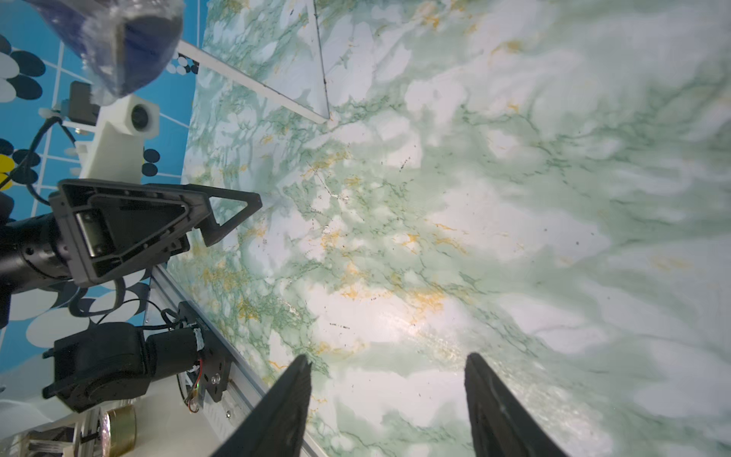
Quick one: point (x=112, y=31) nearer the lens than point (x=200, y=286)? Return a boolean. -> True
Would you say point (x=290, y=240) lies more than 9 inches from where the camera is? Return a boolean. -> True
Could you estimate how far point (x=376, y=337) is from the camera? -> Around 9.1 inches.
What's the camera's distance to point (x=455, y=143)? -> Around 8.0 inches.
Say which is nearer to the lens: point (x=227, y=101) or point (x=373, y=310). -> Point (x=373, y=310).
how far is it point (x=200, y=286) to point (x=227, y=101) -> Around 12.3 inches.
